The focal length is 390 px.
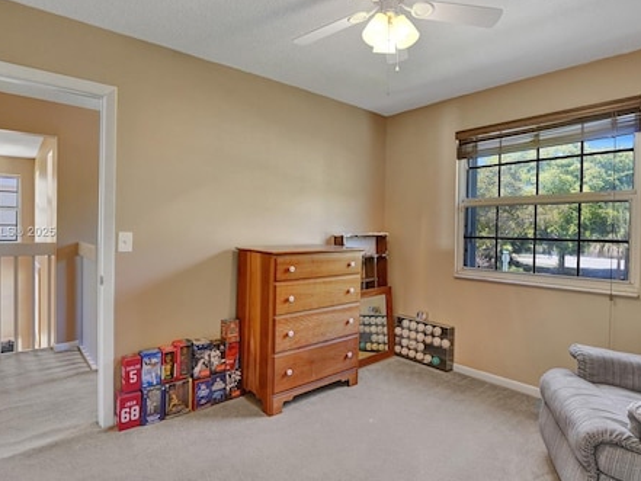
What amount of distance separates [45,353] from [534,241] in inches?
181

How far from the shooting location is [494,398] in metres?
2.90

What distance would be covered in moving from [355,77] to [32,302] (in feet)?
13.3

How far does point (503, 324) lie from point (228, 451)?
2246 mm

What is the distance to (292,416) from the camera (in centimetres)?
266

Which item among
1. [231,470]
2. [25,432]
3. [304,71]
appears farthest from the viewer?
[304,71]

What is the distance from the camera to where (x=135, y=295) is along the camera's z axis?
8.68ft

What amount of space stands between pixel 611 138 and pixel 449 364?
2.16m

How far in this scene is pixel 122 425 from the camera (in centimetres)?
248

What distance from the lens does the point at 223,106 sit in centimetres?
296

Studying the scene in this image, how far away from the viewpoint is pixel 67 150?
4255mm

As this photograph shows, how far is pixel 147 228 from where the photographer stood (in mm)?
2672

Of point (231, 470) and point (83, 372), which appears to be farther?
point (83, 372)

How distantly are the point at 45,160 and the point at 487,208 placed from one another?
540cm

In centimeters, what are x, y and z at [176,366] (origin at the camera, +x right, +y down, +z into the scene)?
(-96, 85, 269)

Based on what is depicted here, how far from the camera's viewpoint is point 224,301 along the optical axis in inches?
120

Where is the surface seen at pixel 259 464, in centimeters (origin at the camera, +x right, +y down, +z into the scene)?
(-32, 119, 212)

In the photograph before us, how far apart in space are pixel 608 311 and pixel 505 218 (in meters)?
1.01

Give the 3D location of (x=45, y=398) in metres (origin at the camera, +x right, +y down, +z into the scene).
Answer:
(-1.97, 1.14, 2.92)

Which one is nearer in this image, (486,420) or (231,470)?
(231,470)

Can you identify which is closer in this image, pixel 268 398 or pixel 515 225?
pixel 268 398

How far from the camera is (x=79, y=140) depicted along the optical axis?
4.30m

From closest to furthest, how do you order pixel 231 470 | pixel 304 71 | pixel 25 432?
pixel 231 470 → pixel 25 432 → pixel 304 71
